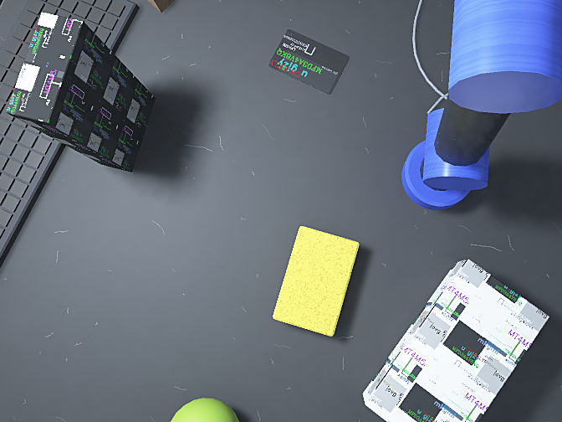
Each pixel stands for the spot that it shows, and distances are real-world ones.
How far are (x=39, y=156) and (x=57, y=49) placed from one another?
21.0 cm

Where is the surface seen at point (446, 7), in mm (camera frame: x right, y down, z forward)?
(203, -250, 649)

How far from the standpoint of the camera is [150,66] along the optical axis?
2.224ft

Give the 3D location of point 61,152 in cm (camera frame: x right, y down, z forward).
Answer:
(-26.4, -7.0, 66.9)

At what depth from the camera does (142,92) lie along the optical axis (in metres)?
0.631

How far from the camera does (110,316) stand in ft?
2.082

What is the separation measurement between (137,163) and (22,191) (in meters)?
0.135

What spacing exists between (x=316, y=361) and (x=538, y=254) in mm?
278

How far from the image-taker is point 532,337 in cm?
52.0

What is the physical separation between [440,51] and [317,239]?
0.276 metres

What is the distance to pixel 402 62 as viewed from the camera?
2.113ft

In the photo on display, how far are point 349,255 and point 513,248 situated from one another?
0.189 metres

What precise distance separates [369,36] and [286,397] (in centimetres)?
43.6

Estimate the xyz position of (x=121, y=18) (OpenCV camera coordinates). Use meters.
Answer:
(-0.195, -0.236, 0.676)

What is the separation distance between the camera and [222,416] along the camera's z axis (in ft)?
1.809

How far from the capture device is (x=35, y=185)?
654 millimetres

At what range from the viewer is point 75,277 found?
2.121 ft

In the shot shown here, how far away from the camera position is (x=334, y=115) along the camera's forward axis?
64.3 cm
